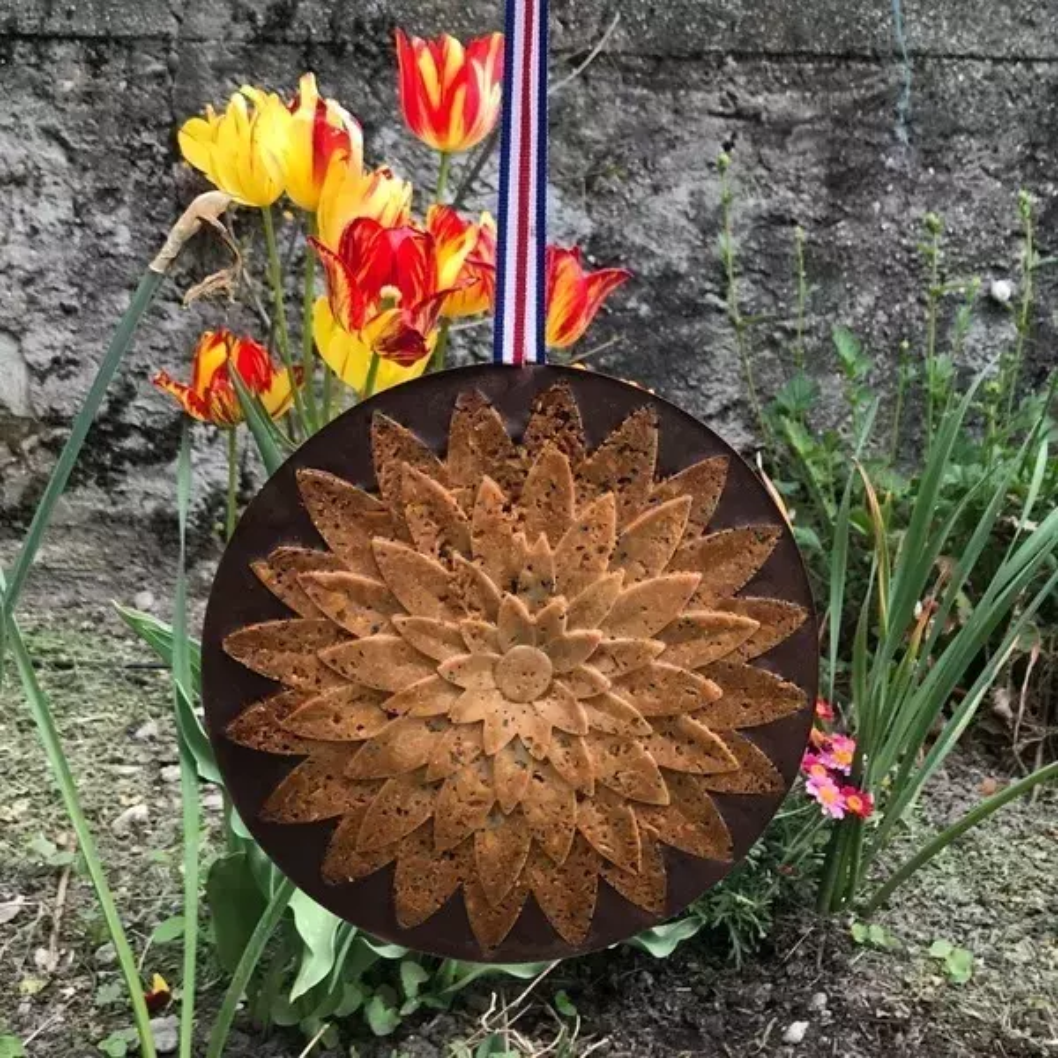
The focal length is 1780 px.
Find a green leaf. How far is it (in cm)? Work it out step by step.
Position in the image: (233, 907)
Endpoints: (231, 972), (235, 852)
Apparent size = sqrt((235 - 231)**2 + (972 - 852)**2) = 120 px
Actual size ~ 6.7 cm
Distance from the camera = focal length * actual size / apparent size = 1780 * 6.7 / 120 = 99.4 cm
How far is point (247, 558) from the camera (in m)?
0.774
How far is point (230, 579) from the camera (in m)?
0.774
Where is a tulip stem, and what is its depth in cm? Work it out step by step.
Position in the image: (283, 316)
Endpoints: (263, 207), (304, 434)
Apparent size = sqrt((304 - 263)**2 + (434 - 207)**2) = 231 px
Actual size ~ 12.0 cm
Distance from the camera = focal length * actual size / apparent size = 1780 * 12.0 / 231 = 92.5 cm
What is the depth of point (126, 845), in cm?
122.6
